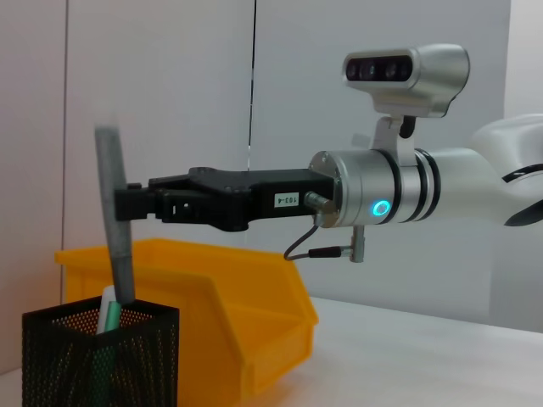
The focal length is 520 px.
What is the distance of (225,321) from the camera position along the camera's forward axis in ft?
1.310

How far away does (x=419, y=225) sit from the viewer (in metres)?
0.779

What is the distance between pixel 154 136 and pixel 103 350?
415 mm

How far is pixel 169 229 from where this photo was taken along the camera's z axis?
710mm

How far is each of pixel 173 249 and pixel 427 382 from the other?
11.79 inches

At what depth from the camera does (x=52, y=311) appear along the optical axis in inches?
13.51

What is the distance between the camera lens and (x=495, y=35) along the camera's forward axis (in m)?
0.734

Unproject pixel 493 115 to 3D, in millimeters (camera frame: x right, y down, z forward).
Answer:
(323, -127, 739)

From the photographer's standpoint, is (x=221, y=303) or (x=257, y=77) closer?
(x=221, y=303)

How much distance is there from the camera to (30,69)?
502mm

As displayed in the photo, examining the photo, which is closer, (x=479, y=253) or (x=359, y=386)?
(x=359, y=386)

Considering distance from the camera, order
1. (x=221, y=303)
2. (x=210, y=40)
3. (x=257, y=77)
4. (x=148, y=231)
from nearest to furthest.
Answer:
(x=221, y=303) < (x=148, y=231) < (x=210, y=40) < (x=257, y=77)

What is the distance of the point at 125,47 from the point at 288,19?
339mm

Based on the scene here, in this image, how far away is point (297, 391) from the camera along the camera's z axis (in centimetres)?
48.7

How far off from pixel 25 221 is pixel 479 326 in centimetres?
59.6

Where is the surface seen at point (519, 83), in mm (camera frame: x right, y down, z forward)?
(729, -350, 1497)

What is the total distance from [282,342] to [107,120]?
1.075 ft

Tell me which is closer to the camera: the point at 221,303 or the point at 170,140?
the point at 221,303

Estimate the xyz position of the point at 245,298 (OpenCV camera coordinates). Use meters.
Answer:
(-0.021, 0.096, 0.534)

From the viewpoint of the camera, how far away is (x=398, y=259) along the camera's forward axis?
0.794 m

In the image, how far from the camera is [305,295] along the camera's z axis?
51.3 centimetres

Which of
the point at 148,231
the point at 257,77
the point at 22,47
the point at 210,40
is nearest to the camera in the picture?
the point at 22,47

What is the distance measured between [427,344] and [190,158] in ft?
1.319
